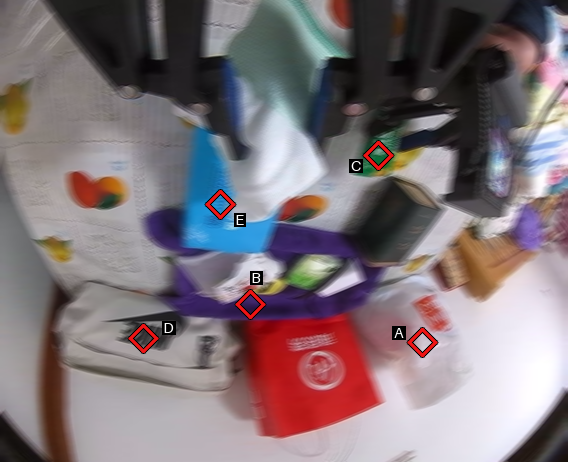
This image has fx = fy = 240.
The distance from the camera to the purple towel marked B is 0.43 m.
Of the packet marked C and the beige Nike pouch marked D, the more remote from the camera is the beige Nike pouch.
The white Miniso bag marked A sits 0.39 m from the camera.
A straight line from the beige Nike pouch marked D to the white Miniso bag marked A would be 0.53 m long.
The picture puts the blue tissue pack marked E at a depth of 0.19 m.
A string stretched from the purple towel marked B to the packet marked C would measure 0.34 m.
